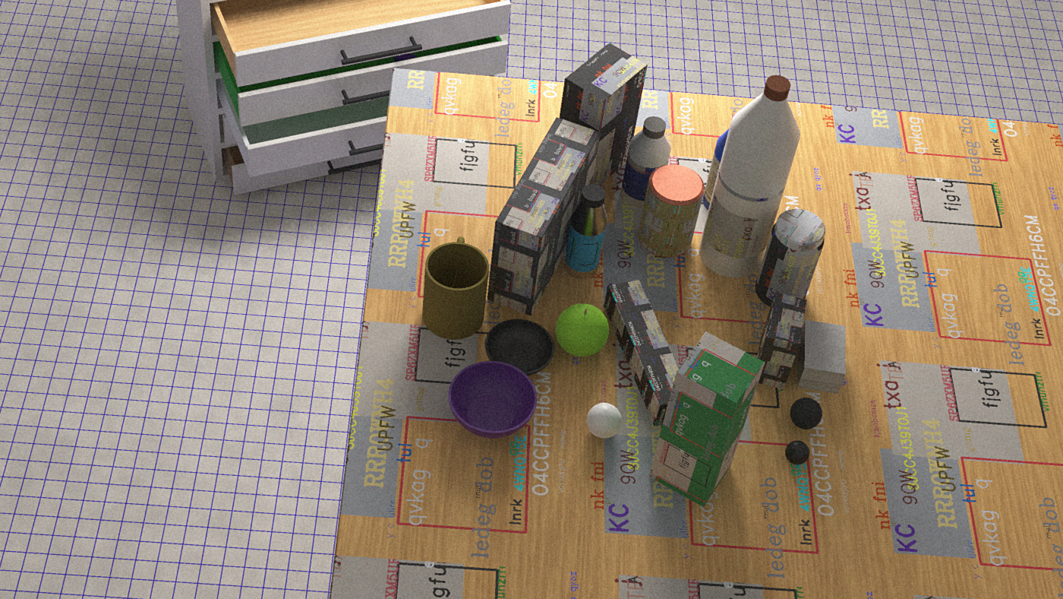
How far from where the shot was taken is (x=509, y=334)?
204.4 cm

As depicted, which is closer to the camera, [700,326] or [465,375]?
[465,375]

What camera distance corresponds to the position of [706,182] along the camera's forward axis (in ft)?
7.274

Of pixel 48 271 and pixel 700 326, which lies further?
pixel 48 271

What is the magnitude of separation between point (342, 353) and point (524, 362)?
118.2 cm

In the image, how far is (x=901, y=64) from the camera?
151.89 inches

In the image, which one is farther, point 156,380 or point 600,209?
point 156,380

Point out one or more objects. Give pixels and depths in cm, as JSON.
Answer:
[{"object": "bottle", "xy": [750, 182], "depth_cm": 201.5}, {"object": "box", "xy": [540, 216], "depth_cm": 198.5}]

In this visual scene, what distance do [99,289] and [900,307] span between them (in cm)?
171.5

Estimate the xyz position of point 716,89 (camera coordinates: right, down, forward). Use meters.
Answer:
(0.432, -0.491, 3.742)

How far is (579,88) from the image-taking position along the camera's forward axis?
2.101m

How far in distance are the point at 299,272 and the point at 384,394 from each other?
1.337 metres

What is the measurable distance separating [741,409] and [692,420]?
0.057m

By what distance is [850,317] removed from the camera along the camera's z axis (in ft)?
6.974

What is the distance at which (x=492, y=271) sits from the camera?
2.043m

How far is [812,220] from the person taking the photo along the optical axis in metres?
2.048

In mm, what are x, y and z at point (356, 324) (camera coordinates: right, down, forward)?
(-349, 49, 3196)

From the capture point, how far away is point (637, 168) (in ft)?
7.106
